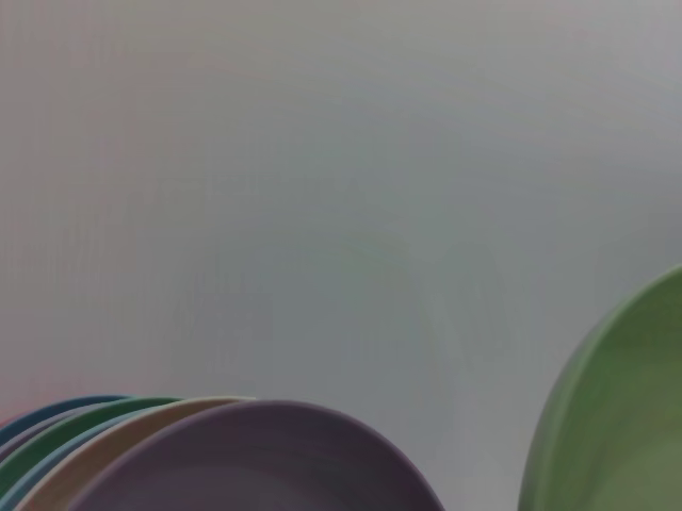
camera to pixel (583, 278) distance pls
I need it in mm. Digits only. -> 558
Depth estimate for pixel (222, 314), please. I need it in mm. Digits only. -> 454
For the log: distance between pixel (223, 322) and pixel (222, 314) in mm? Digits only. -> 5
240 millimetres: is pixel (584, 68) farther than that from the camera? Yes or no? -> yes
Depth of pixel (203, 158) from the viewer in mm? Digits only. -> 466
